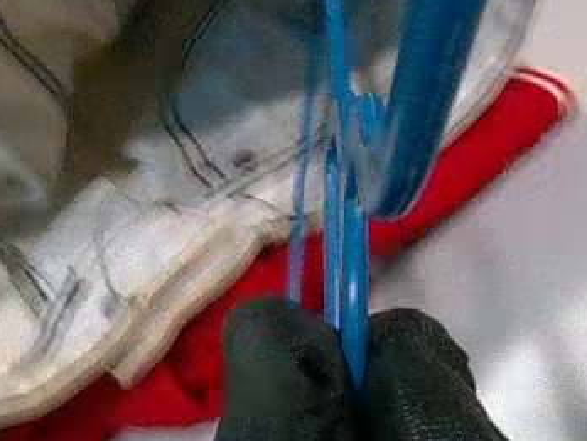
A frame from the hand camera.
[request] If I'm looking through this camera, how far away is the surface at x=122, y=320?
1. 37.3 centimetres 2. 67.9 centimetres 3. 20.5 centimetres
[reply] 3. 20.5 centimetres
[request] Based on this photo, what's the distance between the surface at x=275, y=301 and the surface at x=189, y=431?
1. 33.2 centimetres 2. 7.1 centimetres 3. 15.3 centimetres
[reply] 3. 15.3 centimetres
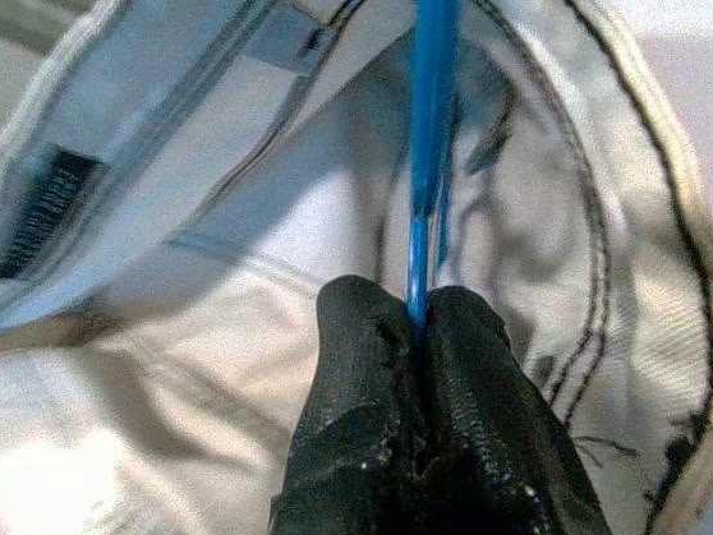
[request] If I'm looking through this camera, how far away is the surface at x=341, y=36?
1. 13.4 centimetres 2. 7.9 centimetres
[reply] 1. 13.4 centimetres
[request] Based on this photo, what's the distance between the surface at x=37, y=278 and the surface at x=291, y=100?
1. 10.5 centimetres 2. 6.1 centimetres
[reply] 1. 10.5 centimetres
